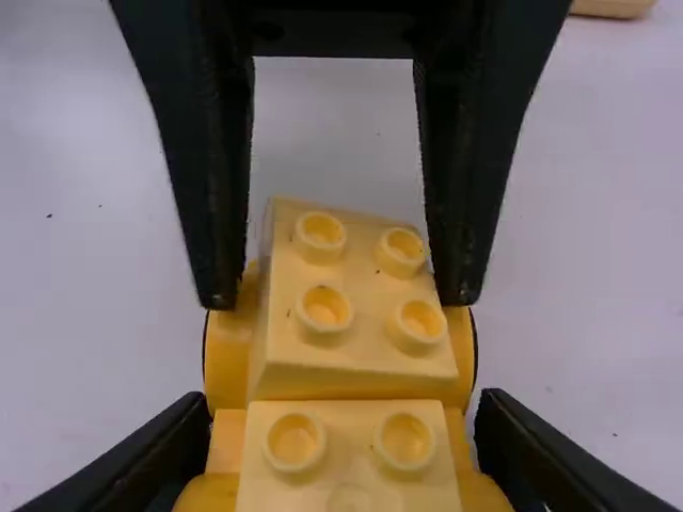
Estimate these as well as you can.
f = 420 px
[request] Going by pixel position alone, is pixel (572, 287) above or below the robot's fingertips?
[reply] Above
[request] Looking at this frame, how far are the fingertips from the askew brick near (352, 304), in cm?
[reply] 3.8
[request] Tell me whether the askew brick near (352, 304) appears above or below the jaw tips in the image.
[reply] Above
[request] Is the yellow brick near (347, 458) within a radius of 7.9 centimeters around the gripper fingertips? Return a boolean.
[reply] True
